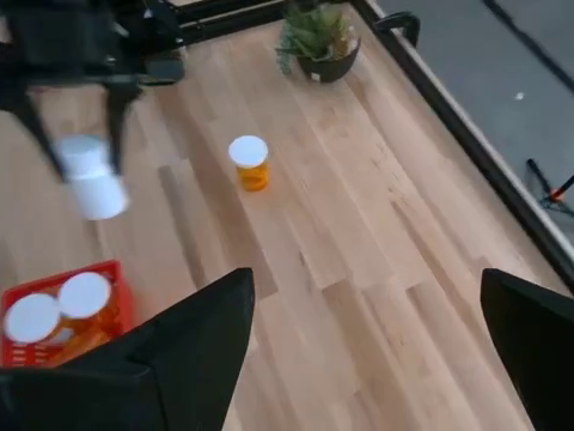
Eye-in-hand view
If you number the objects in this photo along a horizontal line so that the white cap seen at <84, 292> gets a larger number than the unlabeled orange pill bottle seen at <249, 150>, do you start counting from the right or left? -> right
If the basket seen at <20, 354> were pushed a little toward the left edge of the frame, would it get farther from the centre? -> yes
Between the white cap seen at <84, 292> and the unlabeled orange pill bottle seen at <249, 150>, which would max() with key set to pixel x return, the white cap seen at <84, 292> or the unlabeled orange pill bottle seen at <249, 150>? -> the unlabeled orange pill bottle
